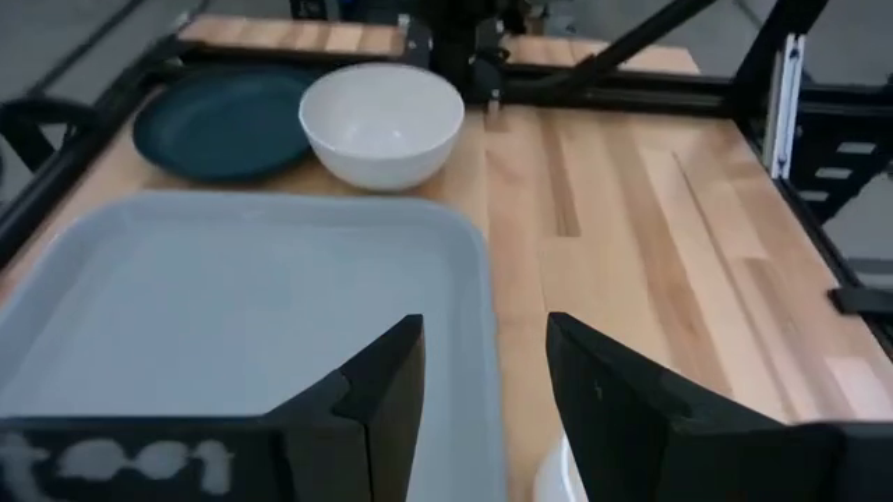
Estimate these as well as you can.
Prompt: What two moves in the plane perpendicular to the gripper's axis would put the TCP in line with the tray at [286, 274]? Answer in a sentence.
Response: To center the tray at [286, 274] on the tool axis, the gripper moves 14.9 cm left and 8.9 cm down.

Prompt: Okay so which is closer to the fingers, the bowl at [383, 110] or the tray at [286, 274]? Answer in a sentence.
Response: Go with the tray.

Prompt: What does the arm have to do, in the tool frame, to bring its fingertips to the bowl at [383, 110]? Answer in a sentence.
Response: The gripper should go 8.1 cm left, 3.7 cm up and 39.7 cm forward.

